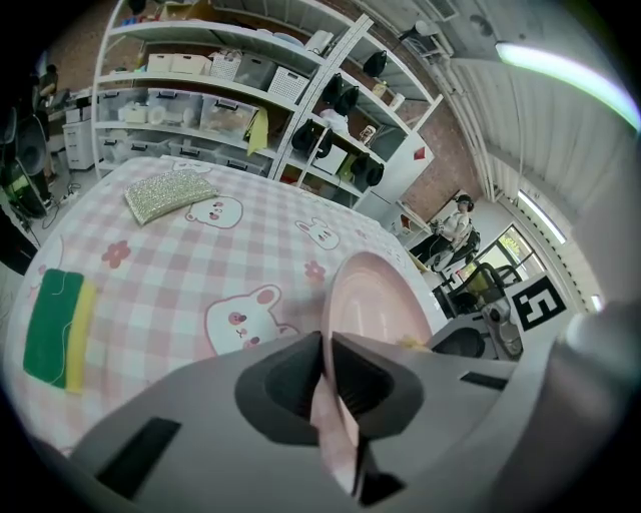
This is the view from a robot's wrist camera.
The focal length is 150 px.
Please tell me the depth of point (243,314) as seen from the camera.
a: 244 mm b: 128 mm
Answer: b
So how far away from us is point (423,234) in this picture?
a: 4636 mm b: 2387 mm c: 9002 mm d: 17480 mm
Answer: b
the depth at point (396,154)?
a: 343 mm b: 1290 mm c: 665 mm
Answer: b
